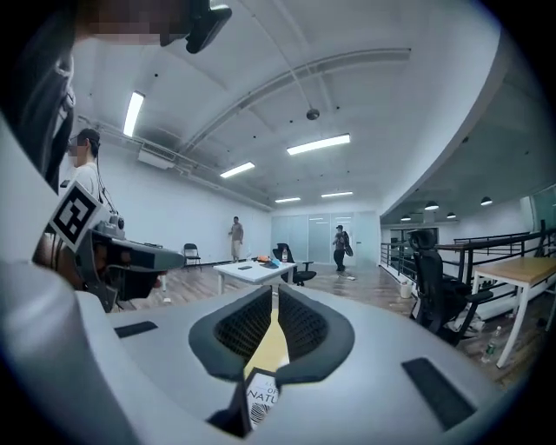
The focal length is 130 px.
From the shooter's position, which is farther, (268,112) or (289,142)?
(289,142)

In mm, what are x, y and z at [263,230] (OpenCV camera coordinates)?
(-689, 548, 6990)

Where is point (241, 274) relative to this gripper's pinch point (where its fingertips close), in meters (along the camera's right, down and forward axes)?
(-0.326, 0.466, 1.087)

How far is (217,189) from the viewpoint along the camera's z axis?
15.862 ft

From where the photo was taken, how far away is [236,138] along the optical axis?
3.173 metres

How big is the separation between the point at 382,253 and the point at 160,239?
799.9 centimetres

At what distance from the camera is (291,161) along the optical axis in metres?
4.249

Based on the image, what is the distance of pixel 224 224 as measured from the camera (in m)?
5.049

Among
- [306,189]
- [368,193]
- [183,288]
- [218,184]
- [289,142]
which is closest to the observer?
[183,288]

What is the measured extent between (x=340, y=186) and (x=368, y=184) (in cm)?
130.5

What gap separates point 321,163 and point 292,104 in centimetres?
247.7

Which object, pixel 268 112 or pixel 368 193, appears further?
pixel 368 193

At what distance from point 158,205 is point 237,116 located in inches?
128.58

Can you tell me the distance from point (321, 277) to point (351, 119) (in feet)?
13.848

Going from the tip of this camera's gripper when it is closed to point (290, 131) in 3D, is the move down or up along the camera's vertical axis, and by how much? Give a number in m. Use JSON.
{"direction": "up", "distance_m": 2.303}

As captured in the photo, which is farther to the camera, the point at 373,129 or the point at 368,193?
the point at 368,193

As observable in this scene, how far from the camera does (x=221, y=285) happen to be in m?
1.327

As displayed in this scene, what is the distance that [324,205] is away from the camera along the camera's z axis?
6233 mm

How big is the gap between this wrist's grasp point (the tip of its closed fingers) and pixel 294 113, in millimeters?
3311

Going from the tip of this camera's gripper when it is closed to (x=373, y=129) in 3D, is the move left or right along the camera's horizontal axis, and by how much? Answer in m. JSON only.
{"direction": "right", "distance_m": 2.365}

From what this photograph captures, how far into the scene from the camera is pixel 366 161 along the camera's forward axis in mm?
3705

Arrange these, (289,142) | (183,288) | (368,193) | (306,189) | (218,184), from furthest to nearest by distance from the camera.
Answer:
(306,189)
(368,193)
(218,184)
(289,142)
(183,288)

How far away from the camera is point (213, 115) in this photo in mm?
2127

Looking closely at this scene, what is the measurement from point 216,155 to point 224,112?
6.944 feet

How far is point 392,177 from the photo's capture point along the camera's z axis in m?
2.959

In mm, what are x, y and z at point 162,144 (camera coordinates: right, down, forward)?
(-3203, -2142, 2697)

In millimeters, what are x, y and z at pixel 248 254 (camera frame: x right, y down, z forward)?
(-373, 456, 1723)
